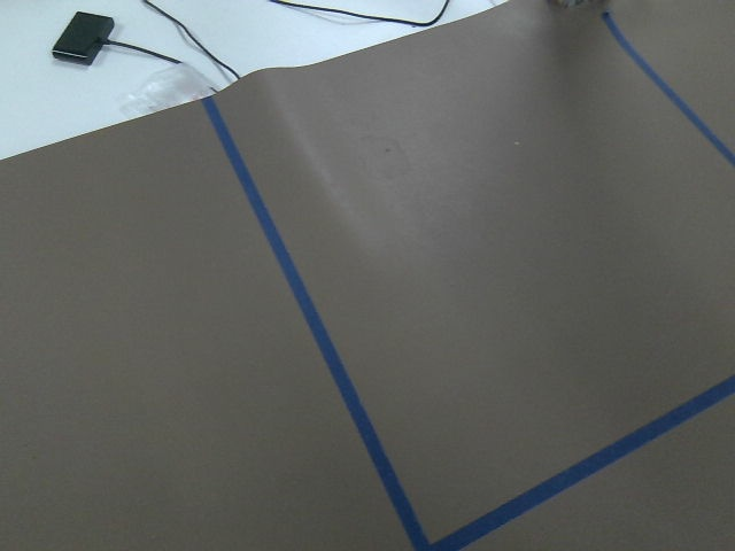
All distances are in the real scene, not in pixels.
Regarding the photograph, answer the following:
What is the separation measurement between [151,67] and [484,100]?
399mm

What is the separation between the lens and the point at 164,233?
439 millimetres

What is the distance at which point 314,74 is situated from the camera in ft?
1.721

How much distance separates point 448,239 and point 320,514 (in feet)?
0.730

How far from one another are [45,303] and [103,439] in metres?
0.116

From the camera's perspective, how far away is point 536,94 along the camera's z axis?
0.531m

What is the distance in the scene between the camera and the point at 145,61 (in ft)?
2.137

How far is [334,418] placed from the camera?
1.254 feet

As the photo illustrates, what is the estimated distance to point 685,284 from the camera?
1.468 ft

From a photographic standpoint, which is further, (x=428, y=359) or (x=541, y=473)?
(x=428, y=359)

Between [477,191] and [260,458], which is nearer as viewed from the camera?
[260,458]

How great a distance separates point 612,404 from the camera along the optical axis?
1.306ft

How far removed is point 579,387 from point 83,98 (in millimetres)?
602

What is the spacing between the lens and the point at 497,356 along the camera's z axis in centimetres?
40.9

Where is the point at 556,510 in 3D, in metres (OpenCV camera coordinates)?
(0.091, 0.152, 0.363)

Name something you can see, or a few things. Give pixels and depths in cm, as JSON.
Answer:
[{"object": "small black box", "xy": [80, 33], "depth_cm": 65.1}]

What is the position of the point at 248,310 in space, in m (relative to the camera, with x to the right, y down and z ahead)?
(-0.124, 0.026, 0.414)
